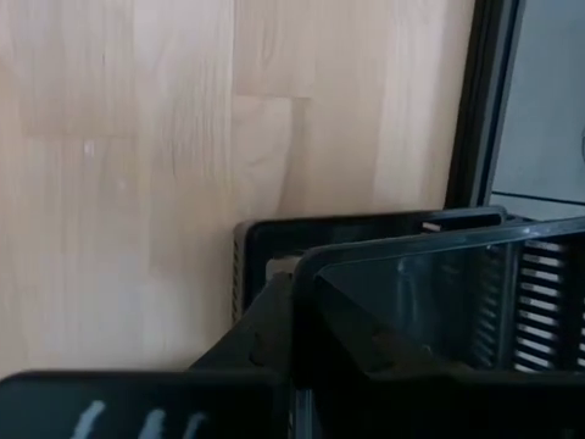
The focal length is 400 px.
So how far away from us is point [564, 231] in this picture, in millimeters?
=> 123 millimeters
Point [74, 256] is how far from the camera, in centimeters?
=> 17.3 centimeters
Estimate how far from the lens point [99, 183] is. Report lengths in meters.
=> 0.171 meters
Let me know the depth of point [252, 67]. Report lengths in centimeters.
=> 19.4 centimeters
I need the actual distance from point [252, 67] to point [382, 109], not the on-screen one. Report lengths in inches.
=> 3.3 inches
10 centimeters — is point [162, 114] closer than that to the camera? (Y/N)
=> N
